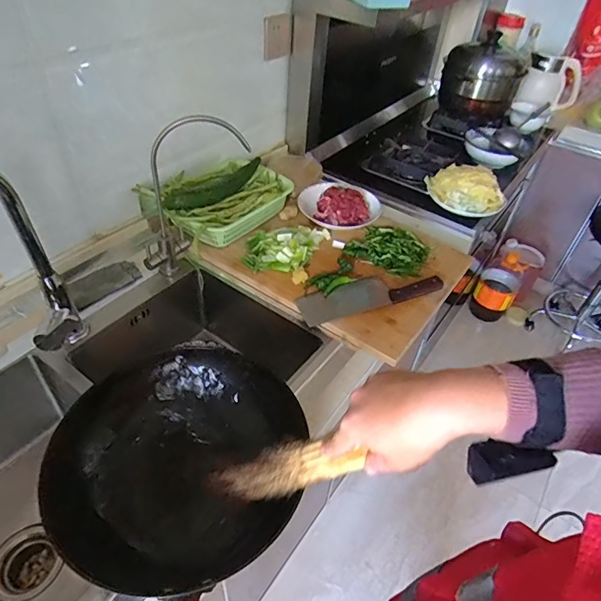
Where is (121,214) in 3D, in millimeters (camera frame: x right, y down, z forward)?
(-373, -180, 924)

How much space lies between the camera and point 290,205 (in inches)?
42.16

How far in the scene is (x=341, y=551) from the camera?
1.232 m

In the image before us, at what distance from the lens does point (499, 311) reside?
186.2 cm

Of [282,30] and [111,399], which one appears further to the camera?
[282,30]

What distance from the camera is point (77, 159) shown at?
79.4cm

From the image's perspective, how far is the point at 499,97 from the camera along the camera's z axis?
1370 millimetres

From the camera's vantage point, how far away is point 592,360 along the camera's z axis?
34.6 cm

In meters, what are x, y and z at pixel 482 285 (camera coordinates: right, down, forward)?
(0.752, -0.061, 1.827)

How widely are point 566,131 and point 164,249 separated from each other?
57.29 inches

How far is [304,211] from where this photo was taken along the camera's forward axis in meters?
1.038

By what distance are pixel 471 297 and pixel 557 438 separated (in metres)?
1.628

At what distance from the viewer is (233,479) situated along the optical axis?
552 mm

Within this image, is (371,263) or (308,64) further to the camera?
(308,64)

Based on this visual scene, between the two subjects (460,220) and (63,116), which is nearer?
(63,116)

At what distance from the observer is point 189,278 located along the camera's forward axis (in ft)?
3.103

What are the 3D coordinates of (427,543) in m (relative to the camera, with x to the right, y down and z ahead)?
(0.347, 0.667, 1.214)

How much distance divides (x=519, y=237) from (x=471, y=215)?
911 mm

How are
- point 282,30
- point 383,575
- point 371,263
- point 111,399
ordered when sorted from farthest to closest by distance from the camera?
point 383,575 → point 282,30 → point 371,263 → point 111,399

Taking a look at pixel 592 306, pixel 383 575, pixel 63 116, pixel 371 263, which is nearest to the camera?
pixel 63 116

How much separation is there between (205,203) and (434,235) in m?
0.548

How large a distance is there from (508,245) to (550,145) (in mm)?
446

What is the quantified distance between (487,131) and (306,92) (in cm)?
59.4
